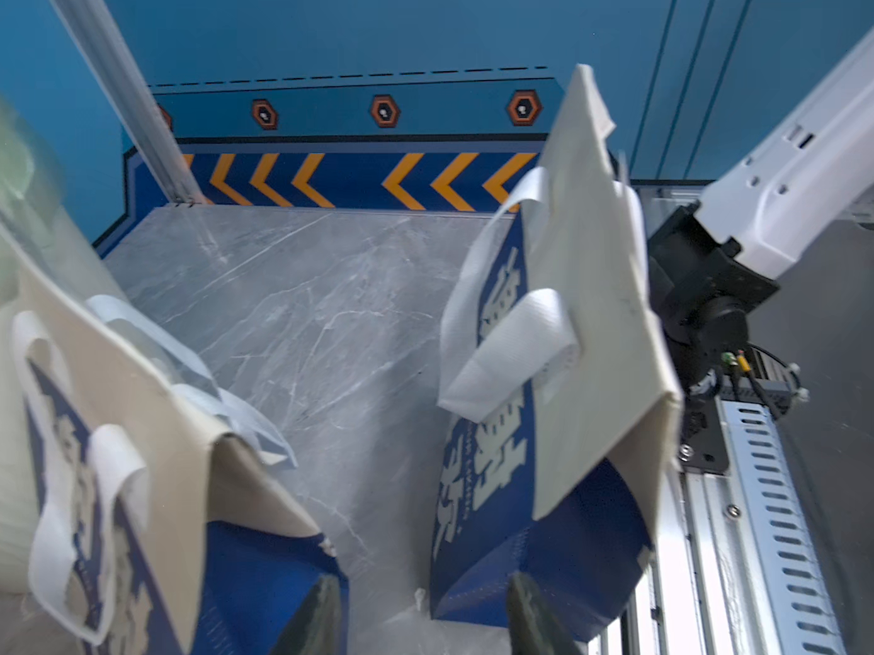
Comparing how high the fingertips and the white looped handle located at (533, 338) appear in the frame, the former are lower.
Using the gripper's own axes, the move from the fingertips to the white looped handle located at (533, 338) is 43mm right, 19mm up and 90mm forward.
